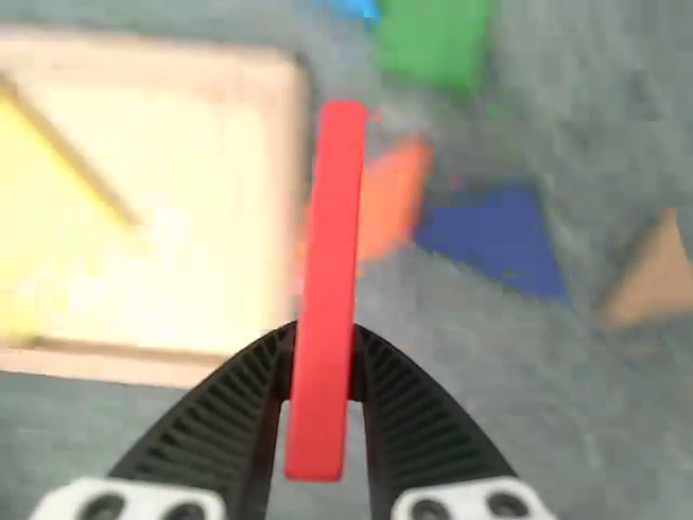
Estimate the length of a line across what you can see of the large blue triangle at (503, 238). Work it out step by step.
True span: about 3.7 cm
Edge pixels: (487, 275), (528, 184)
Span in the image = sqrt((528 - 487)^2 + (275 - 184)^2) = 100 px
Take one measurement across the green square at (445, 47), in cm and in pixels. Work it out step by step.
True span: about 3.8 cm
Edge pixels: (379, 47), (485, 47)
Span in the image = 485 - 379 = 106 px
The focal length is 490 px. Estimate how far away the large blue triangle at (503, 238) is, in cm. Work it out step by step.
Distance from the camera = focal length * true span / span in the image = 490 * 3.7 / 100 = 18.1 cm
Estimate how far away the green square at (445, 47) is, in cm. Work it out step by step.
Distance from the camera = focal length * true span / span in the image = 490 * 3.8 / 106 = 17.6 cm
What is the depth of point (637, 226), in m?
0.186
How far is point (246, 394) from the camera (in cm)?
9.7
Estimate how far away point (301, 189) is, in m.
0.177
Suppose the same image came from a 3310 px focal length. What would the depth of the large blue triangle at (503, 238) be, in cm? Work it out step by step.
Distance from the camera = focal length * true span / span in the image = 3310 * 3.7 / 100 = 122.5 cm
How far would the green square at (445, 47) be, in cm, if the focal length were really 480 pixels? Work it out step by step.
Distance from the camera = focal length * true span / span in the image = 480 * 3.8 / 106 = 17.2 cm
